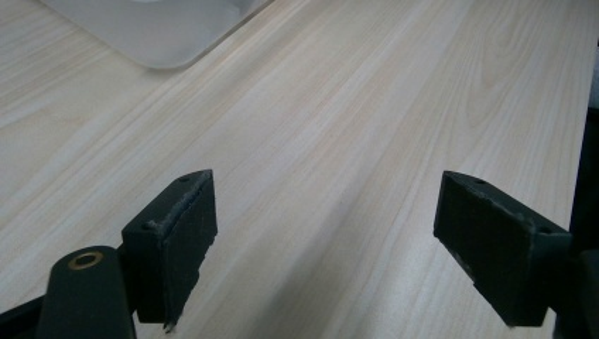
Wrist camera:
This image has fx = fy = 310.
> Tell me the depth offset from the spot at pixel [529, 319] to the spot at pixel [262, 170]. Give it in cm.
Around 9 cm.
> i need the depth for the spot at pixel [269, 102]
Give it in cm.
Around 17 cm.
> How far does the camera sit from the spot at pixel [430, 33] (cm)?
Around 23 cm.
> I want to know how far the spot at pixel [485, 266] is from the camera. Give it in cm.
Around 8 cm.
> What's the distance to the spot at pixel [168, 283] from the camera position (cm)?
Around 6 cm.
